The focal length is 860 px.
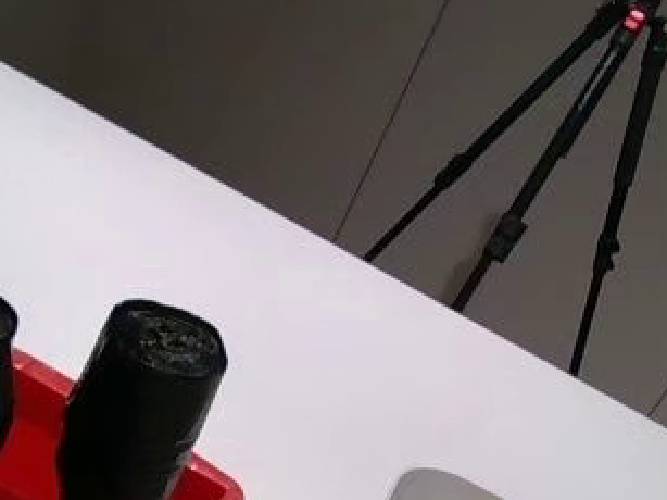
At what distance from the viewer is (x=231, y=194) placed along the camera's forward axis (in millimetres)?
919

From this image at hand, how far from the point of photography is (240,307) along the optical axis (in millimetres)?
721

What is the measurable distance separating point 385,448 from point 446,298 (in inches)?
61.14

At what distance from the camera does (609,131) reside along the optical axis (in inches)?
75.65

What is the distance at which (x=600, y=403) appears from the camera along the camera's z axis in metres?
0.860

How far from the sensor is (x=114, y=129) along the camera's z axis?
0.935 metres

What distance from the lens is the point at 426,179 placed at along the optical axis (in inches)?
83.45

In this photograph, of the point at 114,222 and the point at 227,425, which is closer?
the point at 227,425

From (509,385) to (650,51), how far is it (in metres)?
0.595

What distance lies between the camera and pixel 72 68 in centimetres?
231.5

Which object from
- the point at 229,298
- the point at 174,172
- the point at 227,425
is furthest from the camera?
the point at 174,172

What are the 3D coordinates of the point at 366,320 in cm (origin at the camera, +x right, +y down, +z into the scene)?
(3.0, 6.7, 79.8)

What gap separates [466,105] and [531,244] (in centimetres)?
36.0

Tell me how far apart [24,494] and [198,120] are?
1916mm

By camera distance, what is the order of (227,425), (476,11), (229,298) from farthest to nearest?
1. (476,11)
2. (229,298)
3. (227,425)

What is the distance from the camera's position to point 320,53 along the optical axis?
2.109m

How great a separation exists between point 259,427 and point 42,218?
276 millimetres

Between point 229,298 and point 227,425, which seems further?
point 229,298

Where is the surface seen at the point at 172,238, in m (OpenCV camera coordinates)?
(-0.147, -0.010, 0.783)

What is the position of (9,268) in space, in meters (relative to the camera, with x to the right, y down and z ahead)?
(-0.247, 0.015, 0.646)

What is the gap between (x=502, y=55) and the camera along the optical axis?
1988 mm

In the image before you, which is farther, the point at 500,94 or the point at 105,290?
the point at 500,94

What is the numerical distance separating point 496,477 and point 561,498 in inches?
2.58
